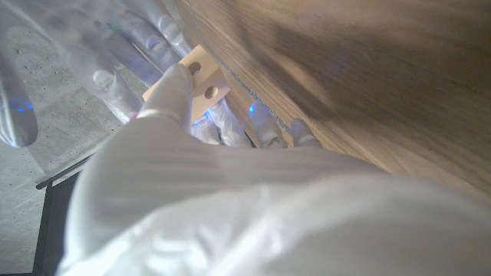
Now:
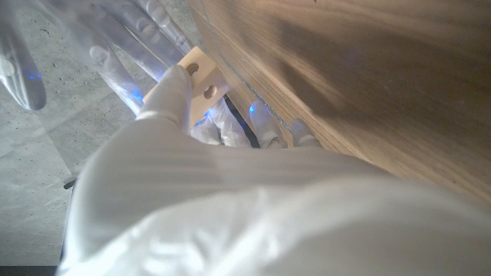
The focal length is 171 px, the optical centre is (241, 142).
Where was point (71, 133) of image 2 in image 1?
[42, 128]
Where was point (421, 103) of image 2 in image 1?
[401, 71]
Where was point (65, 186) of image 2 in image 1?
[38, 186]
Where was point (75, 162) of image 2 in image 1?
[48, 160]
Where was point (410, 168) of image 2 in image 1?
[390, 142]
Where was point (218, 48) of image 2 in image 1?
[202, 37]
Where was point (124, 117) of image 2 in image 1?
[103, 111]
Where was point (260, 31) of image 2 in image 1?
[243, 12]
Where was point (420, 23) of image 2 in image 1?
out of view
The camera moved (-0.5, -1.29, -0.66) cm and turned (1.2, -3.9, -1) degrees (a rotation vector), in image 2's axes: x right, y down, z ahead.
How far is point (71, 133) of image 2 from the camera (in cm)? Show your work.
Match in image 1: (42, 128)
Lens distortion: small
With the camera's turn undone = (42, 128) rotated by (-1.2, 3.9, 1) degrees = (68, 129)
Parallax in y = 129 - 133 = -4 px, too small to triangulate
Depth by eye: about 67.4 cm
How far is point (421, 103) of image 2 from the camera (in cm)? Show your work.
Match in image 1: (401, 71)
Lens distortion: small, but non-square pixels can throw off triangulation
Depth by eye: about 9.9 cm
